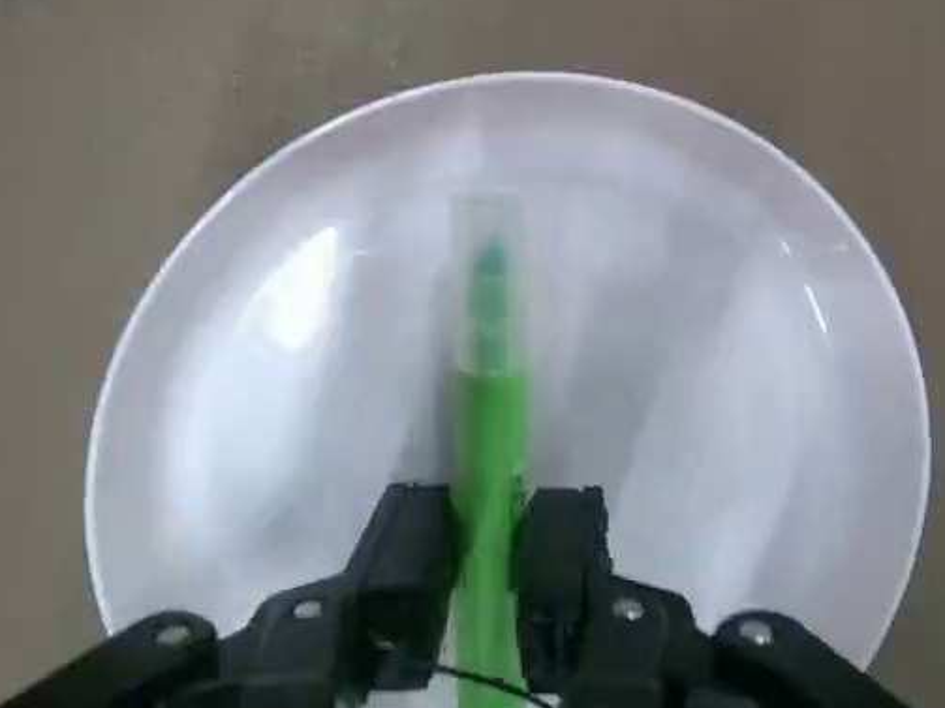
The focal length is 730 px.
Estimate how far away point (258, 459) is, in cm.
16.0
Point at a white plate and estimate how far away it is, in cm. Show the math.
Pixel: (728, 372)
Endpoints: (121, 342), (921, 378)
Apparent size = √((921 - 121)² + (378 - 342)²) = 801 px
Actual size ≈ 17.2 cm
Depth = focal length × actual size / apparent size = 730 × 17.2 / 801 = 15.7 cm
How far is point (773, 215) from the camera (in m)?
0.160
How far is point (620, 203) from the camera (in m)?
0.160
